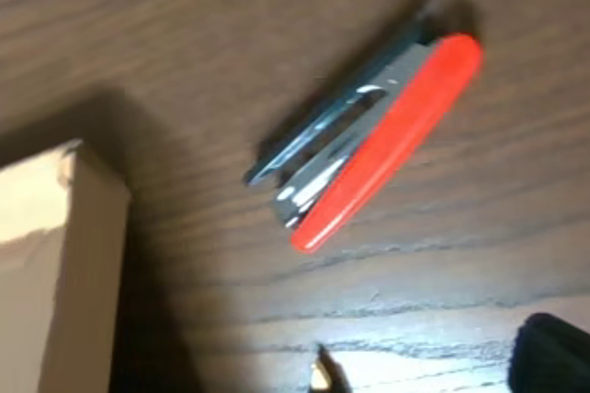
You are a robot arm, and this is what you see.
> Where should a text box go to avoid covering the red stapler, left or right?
left
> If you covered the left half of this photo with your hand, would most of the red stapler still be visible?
yes
